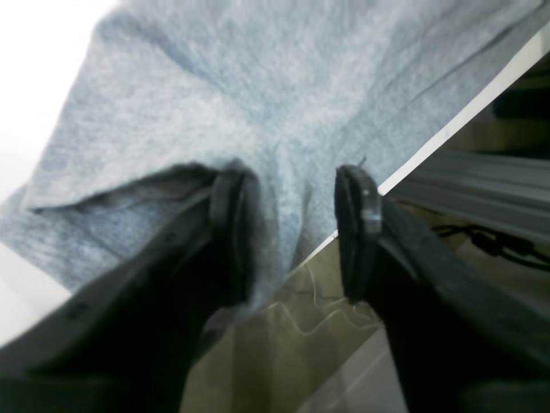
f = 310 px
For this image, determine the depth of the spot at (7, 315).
~16.0 cm
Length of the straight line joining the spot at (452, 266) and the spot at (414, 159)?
~20.0 cm
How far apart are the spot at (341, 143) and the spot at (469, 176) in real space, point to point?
~24.6 cm
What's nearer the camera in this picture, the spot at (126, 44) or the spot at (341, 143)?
The spot at (126, 44)
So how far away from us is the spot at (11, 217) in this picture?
~14.3 cm
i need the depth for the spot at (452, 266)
~6.6 cm
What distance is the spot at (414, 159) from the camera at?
~24.5 cm
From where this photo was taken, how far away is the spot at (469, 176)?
~35.7 cm
